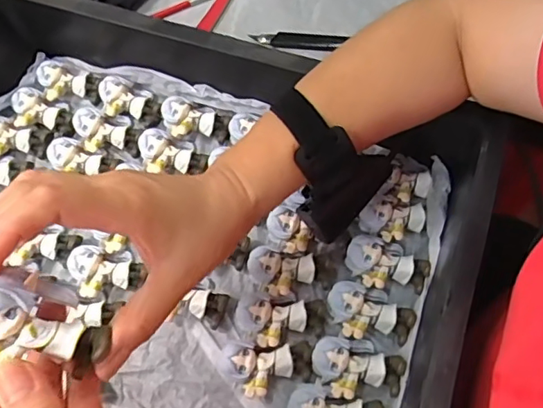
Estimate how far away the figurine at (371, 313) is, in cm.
39.6
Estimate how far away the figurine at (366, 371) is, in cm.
38.1
